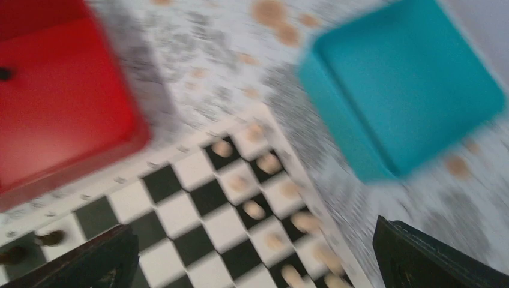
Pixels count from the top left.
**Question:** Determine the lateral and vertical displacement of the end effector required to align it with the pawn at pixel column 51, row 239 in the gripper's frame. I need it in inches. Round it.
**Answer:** 8 inches to the left, then 5 inches down

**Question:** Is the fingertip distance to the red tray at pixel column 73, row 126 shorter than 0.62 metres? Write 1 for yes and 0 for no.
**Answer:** 1

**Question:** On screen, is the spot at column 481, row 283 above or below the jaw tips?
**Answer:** below

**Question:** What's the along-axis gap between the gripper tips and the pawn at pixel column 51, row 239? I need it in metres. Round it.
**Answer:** 0.11 metres

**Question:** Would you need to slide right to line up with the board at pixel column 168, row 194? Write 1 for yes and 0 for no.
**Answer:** 0

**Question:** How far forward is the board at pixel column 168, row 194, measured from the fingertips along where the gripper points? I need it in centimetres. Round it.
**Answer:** 16 centimetres

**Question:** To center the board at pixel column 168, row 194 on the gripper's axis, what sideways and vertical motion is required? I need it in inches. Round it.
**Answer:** 4 inches to the left, then 4 inches down

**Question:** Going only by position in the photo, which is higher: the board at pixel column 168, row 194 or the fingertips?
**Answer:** the board at pixel column 168, row 194

